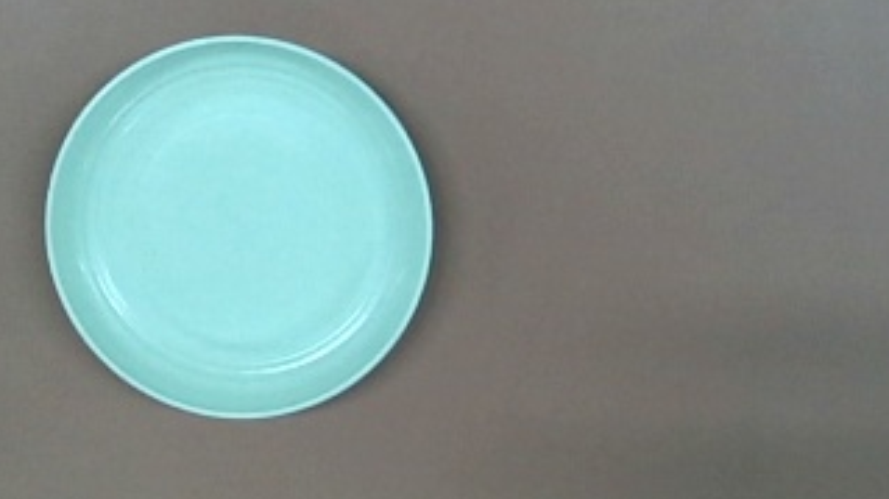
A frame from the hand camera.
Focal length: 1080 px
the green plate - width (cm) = 20
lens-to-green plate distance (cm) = 57
